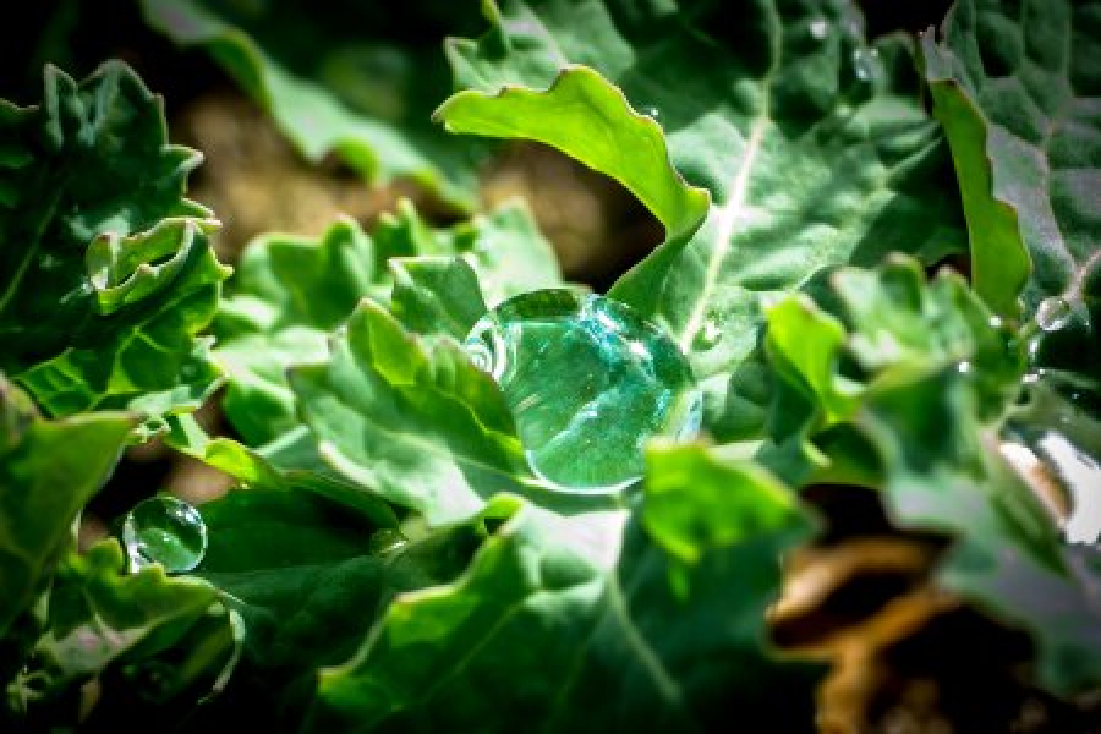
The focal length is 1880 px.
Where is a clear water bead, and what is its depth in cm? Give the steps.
Location: (585, 385)
Opposite edges: (488, 314), (681, 439)
Size in pixels = √((681 - 488)² + (439 - 314)²) = 230 px
Actual size ≈ 1.0 cm
Distance from the camera = focal length · actual size / size in pixels = 1880 · 1.0 / 230 = 8.2 cm
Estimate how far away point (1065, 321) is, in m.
0.09
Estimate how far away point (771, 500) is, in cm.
6.5
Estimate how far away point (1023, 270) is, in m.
0.08
